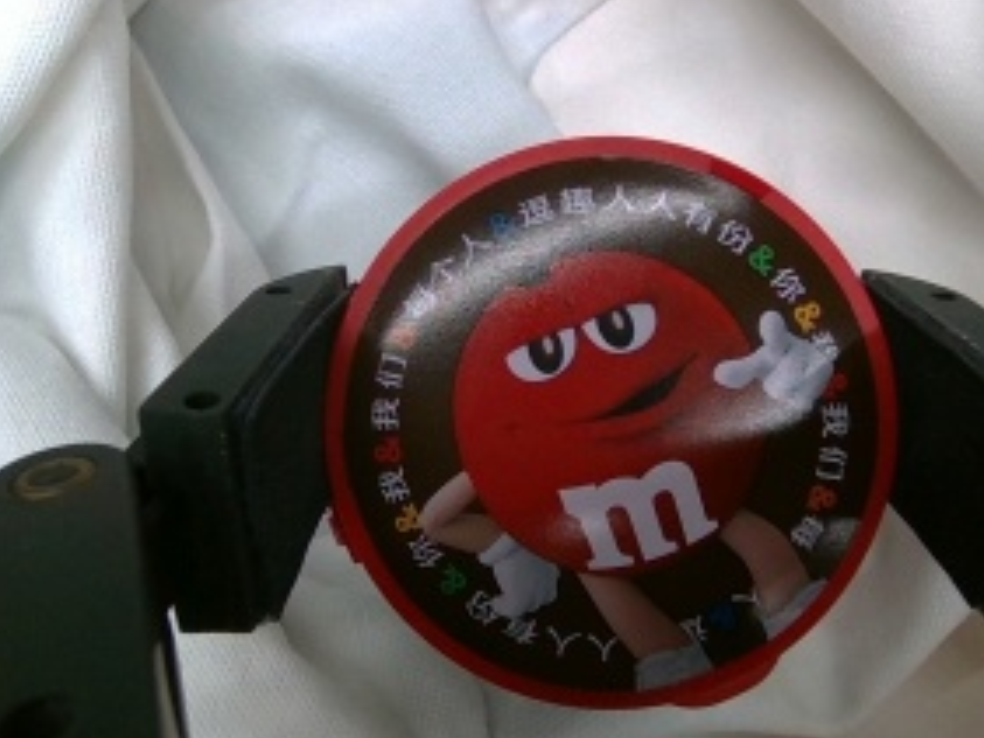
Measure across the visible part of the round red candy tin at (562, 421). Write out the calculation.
True size ≈ 5.7 cm
Opposite edges: (330, 421), (894, 421)
Size in the image = 894 − 330 = 564 px
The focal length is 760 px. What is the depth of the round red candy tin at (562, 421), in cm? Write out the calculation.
Distance from the camera = focal length × true size ÷ size in the image = 760 × 5.7 ÷ 564 = 7.7 cm
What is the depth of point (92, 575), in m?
0.054
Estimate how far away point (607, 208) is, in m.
0.076
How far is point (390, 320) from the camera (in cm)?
7.7
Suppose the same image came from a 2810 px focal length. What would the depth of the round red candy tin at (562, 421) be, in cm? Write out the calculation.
Distance from the camera = focal length × true size ÷ size in the image = 2810 × 5.7 ÷ 564 = 28.4 cm
